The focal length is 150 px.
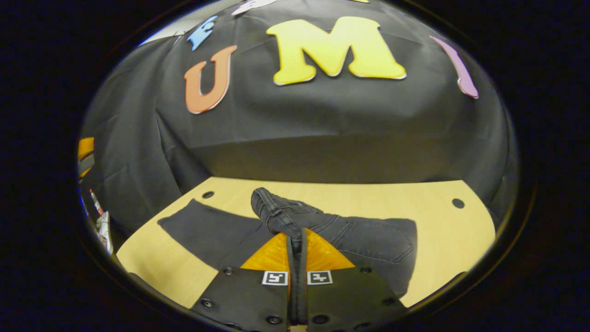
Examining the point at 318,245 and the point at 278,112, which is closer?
the point at 318,245

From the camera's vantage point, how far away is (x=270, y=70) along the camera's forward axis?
0.37 metres

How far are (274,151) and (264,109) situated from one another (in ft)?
0.55

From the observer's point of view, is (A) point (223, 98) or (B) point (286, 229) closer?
(B) point (286, 229)

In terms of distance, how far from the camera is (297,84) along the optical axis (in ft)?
1.24

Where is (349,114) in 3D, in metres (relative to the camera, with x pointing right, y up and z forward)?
(0.149, 0.177, 0.366)

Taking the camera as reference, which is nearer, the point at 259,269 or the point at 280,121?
the point at 259,269

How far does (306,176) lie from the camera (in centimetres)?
52.5

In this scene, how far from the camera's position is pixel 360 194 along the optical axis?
0.43 m

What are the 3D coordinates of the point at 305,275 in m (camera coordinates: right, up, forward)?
(0.005, -0.071, 0.066)

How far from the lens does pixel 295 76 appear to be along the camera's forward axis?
360 millimetres

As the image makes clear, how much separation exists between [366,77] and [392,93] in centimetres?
9.1

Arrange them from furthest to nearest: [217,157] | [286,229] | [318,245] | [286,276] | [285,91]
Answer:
[217,157] → [285,91] → [286,229] → [318,245] → [286,276]

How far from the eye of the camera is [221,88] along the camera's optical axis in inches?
16.26

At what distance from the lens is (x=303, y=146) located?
461 mm

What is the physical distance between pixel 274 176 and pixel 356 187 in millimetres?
307

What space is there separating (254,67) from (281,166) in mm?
417

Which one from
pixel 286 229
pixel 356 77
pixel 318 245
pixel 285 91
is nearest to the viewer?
pixel 318 245

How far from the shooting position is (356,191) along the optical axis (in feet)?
1.50

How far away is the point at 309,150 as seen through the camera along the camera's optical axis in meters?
0.46

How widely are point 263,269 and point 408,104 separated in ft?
1.66

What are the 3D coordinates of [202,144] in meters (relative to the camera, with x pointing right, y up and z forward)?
(-0.382, 0.117, 0.507)

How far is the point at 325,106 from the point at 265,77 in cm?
22.7
